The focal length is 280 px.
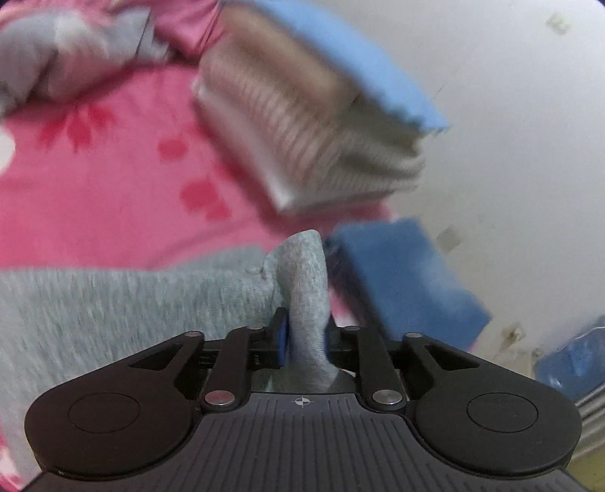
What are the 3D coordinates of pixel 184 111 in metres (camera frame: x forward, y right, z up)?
(0.374, -0.185, 0.212)

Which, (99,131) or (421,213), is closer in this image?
(99,131)

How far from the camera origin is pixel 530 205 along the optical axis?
824 millimetres

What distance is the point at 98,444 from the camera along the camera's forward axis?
0.036 metres

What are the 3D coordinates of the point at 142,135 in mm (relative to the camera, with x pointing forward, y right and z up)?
(299, -206, 145)

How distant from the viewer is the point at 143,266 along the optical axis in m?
0.202

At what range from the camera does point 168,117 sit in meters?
0.347

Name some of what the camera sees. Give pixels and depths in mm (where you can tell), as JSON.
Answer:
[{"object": "pink bed cover", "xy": [113, 190], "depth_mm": 231}, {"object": "light grey knit garment", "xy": [113, 302]}, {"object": "white wall", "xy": [509, 133], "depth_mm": 806}]

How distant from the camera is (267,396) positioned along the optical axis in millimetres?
62

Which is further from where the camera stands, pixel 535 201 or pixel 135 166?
pixel 535 201

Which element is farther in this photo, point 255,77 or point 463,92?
point 463,92

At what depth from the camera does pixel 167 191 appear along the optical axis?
26.8cm

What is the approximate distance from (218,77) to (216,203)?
19.0 cm

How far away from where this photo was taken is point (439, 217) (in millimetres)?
1114

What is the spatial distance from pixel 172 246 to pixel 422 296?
25.3 centimetres

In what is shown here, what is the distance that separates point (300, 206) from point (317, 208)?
0.033 meters

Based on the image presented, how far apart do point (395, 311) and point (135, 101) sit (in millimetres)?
449

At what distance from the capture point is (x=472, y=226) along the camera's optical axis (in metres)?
1.022
